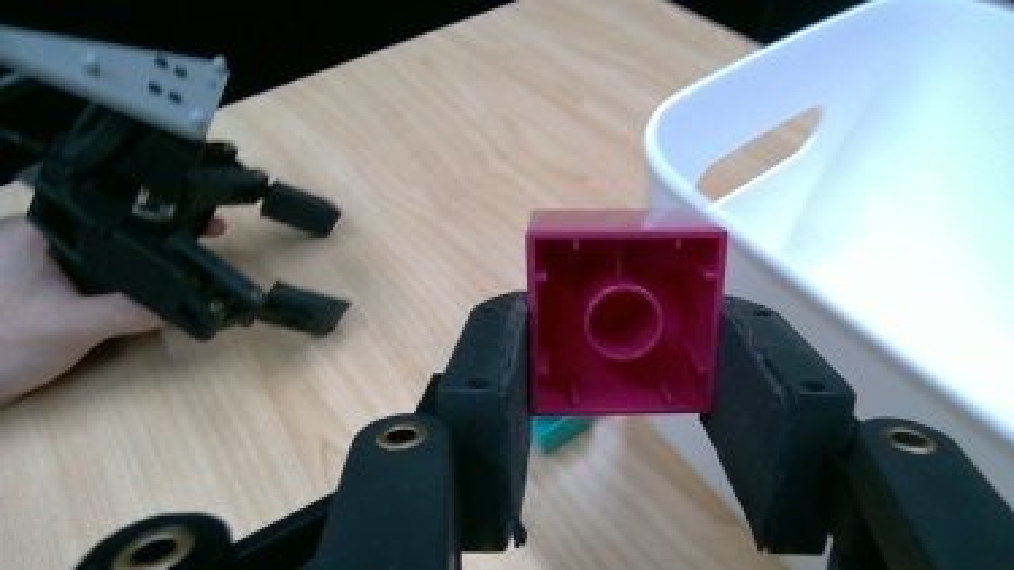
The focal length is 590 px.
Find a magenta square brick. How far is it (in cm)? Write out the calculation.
Position in the image: (625, 263)
Opposite edges: (531, 313), (717, 313)
Apparent size = 717 - 531 = 186 px
Real size ≈ 3.1 cm
Distance = focal length × real size / apparent size = 590 × 3.1 / 186 = 9.8 cm
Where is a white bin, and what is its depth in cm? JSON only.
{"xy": [936, 236], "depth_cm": 28.9}
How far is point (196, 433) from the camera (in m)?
0.282
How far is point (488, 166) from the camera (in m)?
0.408
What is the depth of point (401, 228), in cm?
37.0
